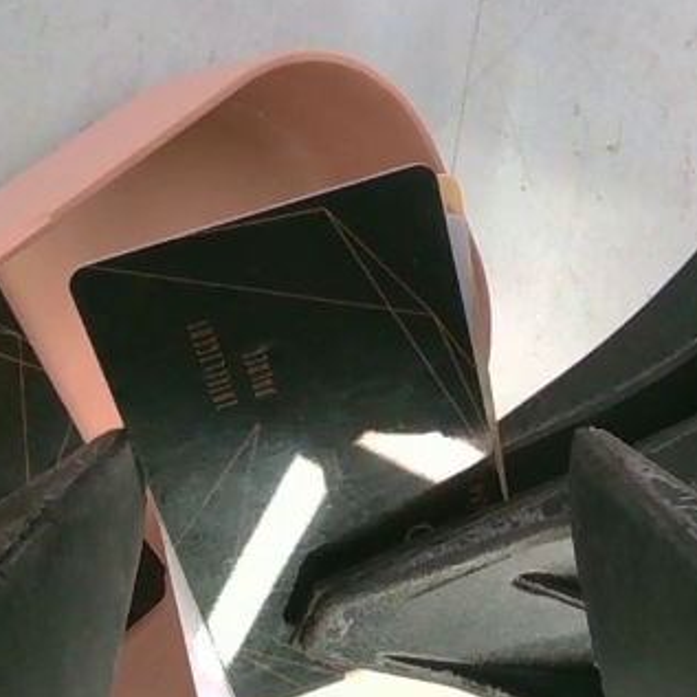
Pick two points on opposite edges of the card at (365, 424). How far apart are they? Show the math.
True size: about 5.2 cm
Opposite edges: (152, 492), (481, 388)
Apparent size = sqrt((481 - 152)^2 + (492 - 388)^2) = 345 px
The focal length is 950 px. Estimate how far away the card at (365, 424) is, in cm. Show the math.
Distance from the camera = focal length * true size / apparent size = 950 * 5.2 / 345 = 14.3 cm
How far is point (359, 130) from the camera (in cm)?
21.0
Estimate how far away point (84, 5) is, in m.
0.193
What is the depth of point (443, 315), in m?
0.137
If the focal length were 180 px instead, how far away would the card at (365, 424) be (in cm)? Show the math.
Distance from the camera = focal length * true size / apparent size = 180 * 5.2 / 345 = 2.7 cm
